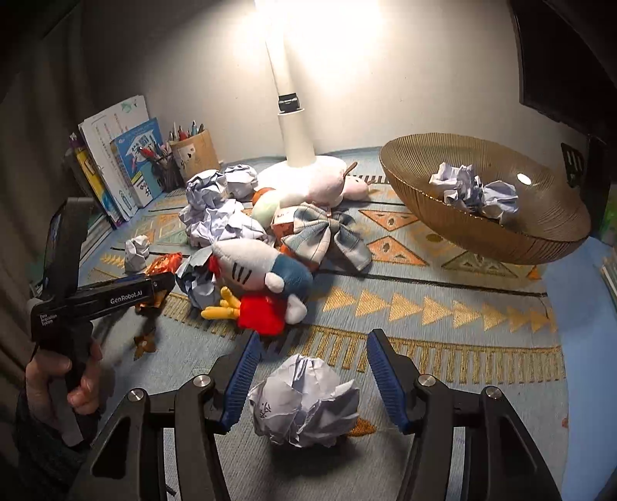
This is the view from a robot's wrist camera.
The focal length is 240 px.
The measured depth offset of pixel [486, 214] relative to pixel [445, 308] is 6 centimeters.
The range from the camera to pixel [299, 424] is 9 centimeters.
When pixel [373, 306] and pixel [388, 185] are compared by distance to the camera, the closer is pixel [373, 306].
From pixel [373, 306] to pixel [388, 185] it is 22 centimeters.
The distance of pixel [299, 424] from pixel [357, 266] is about 14 centimeters.
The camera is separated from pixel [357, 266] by 20 centimeters.
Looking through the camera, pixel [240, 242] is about 17 centimeters away.
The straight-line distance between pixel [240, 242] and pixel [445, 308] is 17 centimeters.
